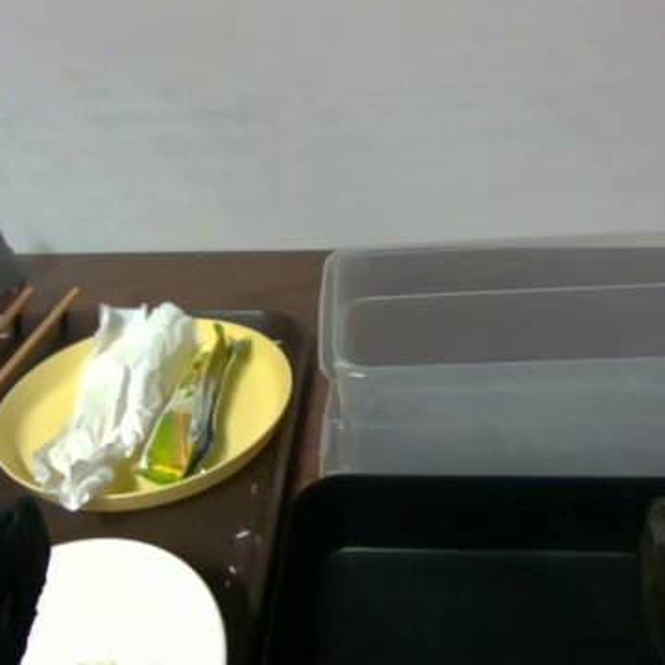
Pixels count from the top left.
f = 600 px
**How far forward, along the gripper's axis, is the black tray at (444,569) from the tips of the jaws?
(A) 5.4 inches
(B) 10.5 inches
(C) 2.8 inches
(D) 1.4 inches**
A

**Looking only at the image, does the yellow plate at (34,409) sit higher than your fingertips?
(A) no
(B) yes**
B

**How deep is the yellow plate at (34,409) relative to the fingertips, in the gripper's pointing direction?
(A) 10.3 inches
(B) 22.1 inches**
A

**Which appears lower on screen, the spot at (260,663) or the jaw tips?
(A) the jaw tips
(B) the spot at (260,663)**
B

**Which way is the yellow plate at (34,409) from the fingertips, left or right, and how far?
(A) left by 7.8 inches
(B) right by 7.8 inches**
A

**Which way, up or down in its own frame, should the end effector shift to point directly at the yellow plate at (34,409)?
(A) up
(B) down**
B

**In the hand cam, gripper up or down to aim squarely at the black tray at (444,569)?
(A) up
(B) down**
B

